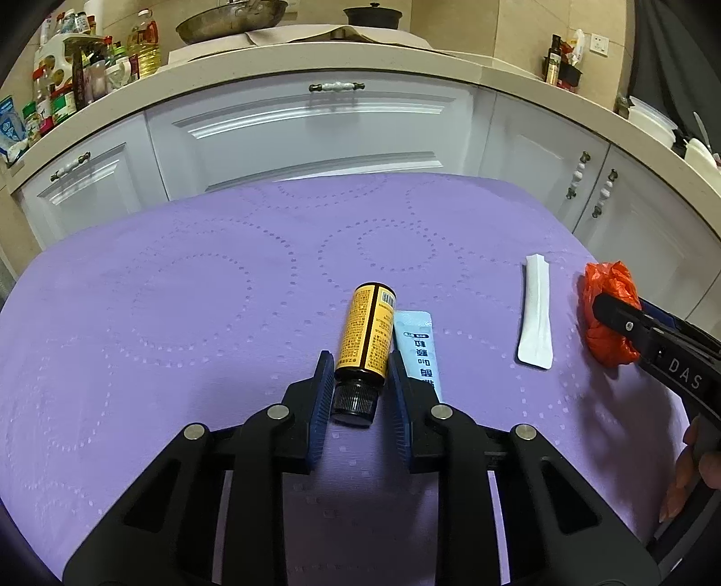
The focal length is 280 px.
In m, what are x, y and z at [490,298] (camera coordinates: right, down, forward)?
(0.086, 0.004, 0.173)

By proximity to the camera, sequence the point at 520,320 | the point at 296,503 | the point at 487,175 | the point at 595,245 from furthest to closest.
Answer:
the point at 487,175 > the point at 595,245 > the point at 520,320 > the point at 296,503

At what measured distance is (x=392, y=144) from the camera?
2.043 ft

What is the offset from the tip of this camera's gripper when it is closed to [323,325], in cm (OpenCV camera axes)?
(-2.2, -1.6, 2.5)

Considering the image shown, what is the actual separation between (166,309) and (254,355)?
0.264 feet

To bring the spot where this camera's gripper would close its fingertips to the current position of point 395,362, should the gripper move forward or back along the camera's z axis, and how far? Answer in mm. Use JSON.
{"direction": "back", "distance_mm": 19}

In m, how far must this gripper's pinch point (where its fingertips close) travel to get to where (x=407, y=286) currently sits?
0.067

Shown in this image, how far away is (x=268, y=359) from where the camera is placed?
13.8 centimetres

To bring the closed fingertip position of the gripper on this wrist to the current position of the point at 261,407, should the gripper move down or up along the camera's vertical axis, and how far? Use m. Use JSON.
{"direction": "down", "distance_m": 0.021}

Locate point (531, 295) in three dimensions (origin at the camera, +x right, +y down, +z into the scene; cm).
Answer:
(11.1, 0.3, 15.9)

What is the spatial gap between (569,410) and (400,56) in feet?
2.172

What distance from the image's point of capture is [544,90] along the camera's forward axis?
0.392 metres

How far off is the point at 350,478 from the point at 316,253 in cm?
14.7

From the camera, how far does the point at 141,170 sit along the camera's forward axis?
389mm

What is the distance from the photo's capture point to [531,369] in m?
0.136

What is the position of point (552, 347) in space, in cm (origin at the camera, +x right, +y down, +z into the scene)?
(12.1, 3.6, 14.5)

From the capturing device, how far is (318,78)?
17.05 inches

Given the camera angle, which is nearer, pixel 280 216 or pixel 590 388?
pixel 590 388

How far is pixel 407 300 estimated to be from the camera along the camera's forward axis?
0.557 ft

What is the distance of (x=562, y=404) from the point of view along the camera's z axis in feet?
0.391

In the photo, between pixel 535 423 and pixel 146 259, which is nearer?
pixel 535 423

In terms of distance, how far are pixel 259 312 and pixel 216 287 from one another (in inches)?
1.64

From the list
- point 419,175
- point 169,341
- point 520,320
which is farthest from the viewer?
point 419,175

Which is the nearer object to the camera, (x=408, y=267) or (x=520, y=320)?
(x=520, y=320)

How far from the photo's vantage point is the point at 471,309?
166 millimetres

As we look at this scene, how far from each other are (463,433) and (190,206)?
0.305m

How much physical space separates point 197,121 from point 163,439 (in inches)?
21.57
